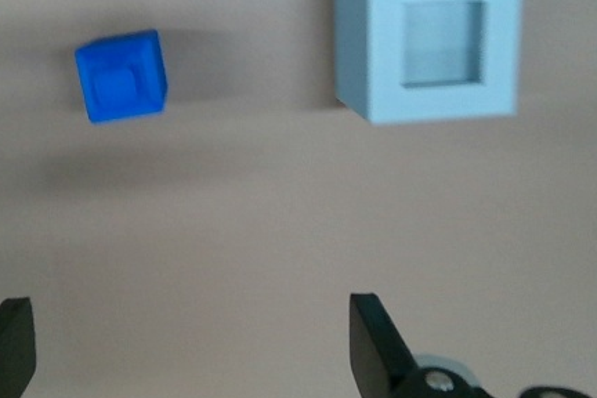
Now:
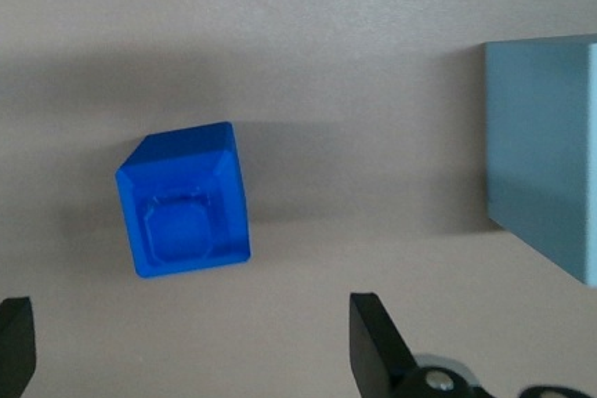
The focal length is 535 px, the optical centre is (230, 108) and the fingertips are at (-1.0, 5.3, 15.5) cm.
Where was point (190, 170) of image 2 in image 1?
[125, 51]
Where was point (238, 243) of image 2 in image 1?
[156, 100]
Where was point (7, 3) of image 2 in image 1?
out of view
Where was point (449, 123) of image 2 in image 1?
[309, 31]
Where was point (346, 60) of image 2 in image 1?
out of view
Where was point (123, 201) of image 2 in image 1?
[80, 71]
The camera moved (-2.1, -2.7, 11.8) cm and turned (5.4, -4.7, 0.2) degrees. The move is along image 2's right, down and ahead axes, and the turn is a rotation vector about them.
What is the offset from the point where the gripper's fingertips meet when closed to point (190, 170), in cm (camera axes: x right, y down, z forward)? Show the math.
Match in image 1: (125, 51)
Lens distortion: small
With the camera's turn undone = (125, 51) rotated by (-5.4, 4.7, -0.2) degrees = (170, 102)
Shift in y = 102 − 170 = -68 px
Pixels from centre = 102 − 108 = -6 px
Depth = (focal length × move down − pixels from centre × move ahead) ÷ shift = (535 × (-2.7) − (-6) × 11.8) ÷ (-68) = (-1444.5 − (-70.8)) ÷ (-68) = -1373.7 ÷ (-68) = 20.2 cm
Right of the camera = (x − centre x) × depth ÷ focal length = (190 − 230) × 20.2 ÷ 535 = -1.5 cm
Down from the camera = (y − centre y) × depth ÷ focal length = (170 − 108) × 20.2 ÷ 535 = 2.3 cm
From the fingertips = (right, down, depth) − fingertips = (-1.5, 2.3, 20.2) − (-1.0, 5.3, 15.5) = (-0.5, -3.0, 4.7) cm
Would closing now pinch that exact spot? no
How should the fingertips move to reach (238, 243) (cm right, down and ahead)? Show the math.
Match in image 1: (156, 100)
Lens distortion: small
With the camera's turn undone = (156, 100) rotated by (-5.4, 4.7, -0.2) degrees = (200, 151)
Shift in y = 151 − 243 = -92 px
Pixels from centre = 151 − 108 = 43 px
Depth = (focal length × move down − pixels from centre × move ahead) ÷ shift = (535 × (-2.7) − 43 × 11.8) ÷ (-92) = (-1444.5 − 507.4) ÷ (-92) = -1951.9 ÷ (-92) = 21.2 cm
Right of the camera = (x − centre x) × depth ÷ focal length = (238 − 230) × 21.2 ÷ 535 = 0.3 cm
Down from the camera = (y − centre y) × depth ÷ focal length = (243 − 108) × 21.2 ÷ 535 = 5.3 cm
From the fingertips = (right, down, depth) − fingertips = (0.3, 5.3, 21.2) − (-1.0, 5.3, 15.5) = (1.3, 0.0, 5.7) cm
Would closing now pinch that exact spot? no
